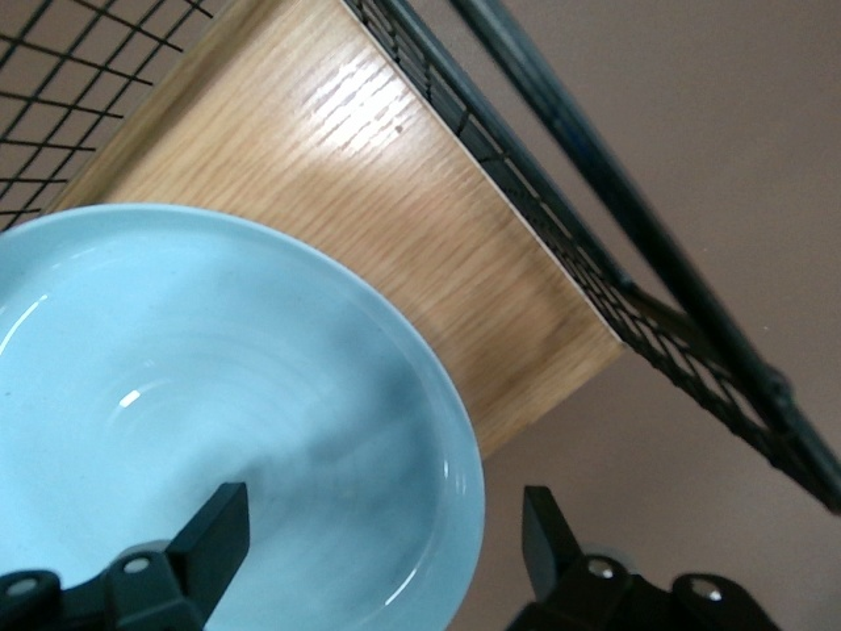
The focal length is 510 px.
Question: Which ways, and how much each, should the gripper shift so its fingertips land on the plate at 188,351? Answer in a sentence.
Answer: The three-part move needed to put the fingertips on the plate at 188,351 is 6.3 cm to the left, 4.9 cm up and 0.2 cm forward.

